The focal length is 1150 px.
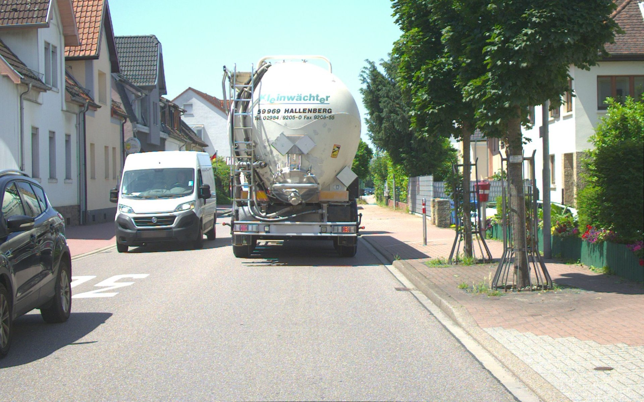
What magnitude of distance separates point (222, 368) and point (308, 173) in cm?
1133

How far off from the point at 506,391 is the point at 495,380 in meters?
0.52

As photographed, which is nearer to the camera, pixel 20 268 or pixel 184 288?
pixel 20 268

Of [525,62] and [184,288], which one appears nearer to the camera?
[525,62]

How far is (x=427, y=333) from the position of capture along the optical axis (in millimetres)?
11487

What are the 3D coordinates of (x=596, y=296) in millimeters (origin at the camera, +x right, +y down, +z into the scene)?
(3269, 1176, 13573)

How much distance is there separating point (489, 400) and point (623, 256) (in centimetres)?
880

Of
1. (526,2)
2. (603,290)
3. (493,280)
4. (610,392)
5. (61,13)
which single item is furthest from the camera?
(61,13)

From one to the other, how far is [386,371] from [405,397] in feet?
3.53

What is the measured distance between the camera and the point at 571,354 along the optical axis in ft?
32.3

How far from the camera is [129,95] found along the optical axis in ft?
180

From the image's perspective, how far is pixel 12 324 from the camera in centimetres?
1013

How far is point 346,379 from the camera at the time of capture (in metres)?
8.87

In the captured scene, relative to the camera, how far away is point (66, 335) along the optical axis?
11.6 metres

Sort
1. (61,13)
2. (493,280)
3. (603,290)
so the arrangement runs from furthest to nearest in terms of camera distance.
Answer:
(61,13) → (493,280) → (603,290)

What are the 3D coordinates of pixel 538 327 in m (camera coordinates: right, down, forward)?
(2.22, 1.32, 11.64)

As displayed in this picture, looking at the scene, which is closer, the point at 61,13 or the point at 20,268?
the point at 20,268

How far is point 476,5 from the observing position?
14691 millimetres

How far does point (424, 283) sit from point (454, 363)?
24.1 ft

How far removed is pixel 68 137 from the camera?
38.6 m

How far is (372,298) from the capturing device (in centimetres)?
1510

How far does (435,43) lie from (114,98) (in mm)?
30204

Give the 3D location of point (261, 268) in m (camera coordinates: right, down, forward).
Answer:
(-1.03, 1.25, 20.21)
